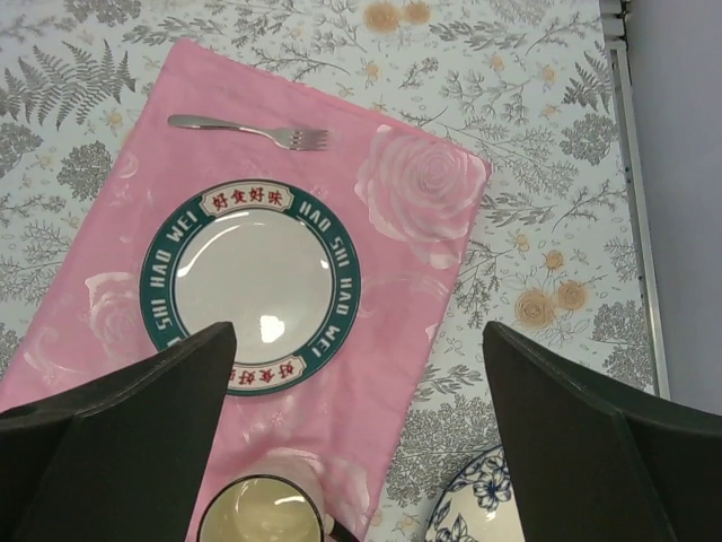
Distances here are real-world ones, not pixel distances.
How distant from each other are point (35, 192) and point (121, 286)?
13.6 cm

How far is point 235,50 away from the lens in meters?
0.474

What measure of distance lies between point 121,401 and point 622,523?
89 millimetres

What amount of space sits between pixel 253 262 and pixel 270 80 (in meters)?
0.196

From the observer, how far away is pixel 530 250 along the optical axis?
0.447m

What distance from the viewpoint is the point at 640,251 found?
1.494ft

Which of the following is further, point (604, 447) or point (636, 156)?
point (636, 156)

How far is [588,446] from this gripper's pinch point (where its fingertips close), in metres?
0.082

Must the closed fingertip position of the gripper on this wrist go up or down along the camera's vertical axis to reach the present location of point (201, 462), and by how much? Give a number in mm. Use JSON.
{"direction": "down", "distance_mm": 32}

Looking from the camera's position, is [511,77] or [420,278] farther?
[511,77]

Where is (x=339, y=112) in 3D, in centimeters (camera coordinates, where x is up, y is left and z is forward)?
(17.0, 2.3, 45.9)

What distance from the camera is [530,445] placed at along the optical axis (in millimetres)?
108

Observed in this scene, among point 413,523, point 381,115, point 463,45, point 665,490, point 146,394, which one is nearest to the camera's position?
point 665,490

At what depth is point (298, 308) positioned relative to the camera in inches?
16.35

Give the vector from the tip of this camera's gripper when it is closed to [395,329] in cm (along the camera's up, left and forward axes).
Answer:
(-3.0, -3.3, 26.6)

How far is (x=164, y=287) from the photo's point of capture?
0.409 meters

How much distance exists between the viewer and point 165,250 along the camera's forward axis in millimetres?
412

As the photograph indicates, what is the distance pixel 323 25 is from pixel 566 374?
0.496 metres

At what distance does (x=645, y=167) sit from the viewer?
0.488 meters

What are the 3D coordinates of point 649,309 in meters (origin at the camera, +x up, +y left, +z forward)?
(-0.034, -0.293, 0.446)

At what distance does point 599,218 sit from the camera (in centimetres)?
45.7

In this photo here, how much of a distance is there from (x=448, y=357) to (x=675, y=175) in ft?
0.985

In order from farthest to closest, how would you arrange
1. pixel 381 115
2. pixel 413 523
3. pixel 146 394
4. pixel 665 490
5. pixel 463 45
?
pixel 463 45
pixel 381 115
pixel 413 523
pixel 146 394
pixel 665 490

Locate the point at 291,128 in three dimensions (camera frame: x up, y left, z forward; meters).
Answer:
(0.152, 0.072, 0.454)

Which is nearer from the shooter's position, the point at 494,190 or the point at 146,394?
the point at 146,394

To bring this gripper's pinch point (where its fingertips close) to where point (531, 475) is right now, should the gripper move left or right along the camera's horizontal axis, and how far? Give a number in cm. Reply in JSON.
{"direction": "right", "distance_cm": 4.3}

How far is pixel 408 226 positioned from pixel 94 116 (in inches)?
13.53
